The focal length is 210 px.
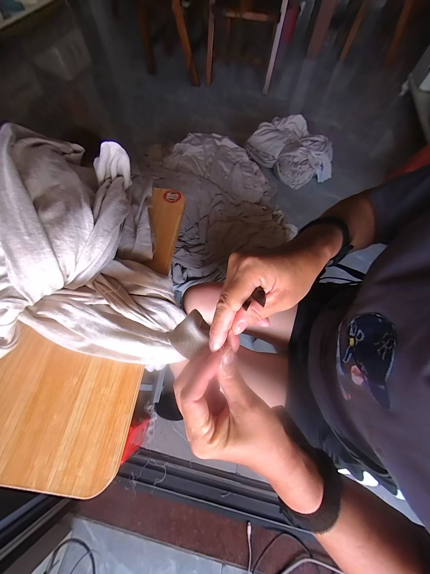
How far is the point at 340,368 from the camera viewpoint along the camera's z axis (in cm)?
25.4

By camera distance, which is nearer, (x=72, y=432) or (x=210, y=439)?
(x=210, y=439)

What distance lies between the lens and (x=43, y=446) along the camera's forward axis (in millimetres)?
284

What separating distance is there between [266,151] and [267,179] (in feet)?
0.451

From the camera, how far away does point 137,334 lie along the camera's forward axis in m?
0.239

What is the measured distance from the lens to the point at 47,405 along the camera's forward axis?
303 millimetres

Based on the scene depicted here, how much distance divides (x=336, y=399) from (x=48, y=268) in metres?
0.458

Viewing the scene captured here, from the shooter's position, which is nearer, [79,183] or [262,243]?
[79,183]

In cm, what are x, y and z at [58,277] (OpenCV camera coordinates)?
(-20.8, -1.3, 27.3)

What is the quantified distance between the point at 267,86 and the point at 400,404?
1.866 m

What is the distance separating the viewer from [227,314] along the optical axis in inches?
6.80

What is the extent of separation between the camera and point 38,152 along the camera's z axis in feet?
1.078

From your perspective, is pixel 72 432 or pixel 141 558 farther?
pixel 141 558

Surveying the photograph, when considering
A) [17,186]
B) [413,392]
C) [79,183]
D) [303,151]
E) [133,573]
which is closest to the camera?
[413,392]

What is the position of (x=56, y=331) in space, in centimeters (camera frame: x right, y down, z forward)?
(-21.4, 6.0, 27.8)

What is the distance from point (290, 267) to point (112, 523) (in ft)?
3.051

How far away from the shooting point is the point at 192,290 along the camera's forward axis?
439 millimetres

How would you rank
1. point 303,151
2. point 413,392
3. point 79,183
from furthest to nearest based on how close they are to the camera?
1. point 303,151
2. point 79,183
3. point 413,392

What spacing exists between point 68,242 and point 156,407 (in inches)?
26.58

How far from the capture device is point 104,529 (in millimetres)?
614

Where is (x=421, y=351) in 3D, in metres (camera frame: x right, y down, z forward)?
(0.158, 0.050, 0.158)

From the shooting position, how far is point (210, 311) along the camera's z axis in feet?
1.369

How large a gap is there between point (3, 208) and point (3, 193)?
0.022 metres
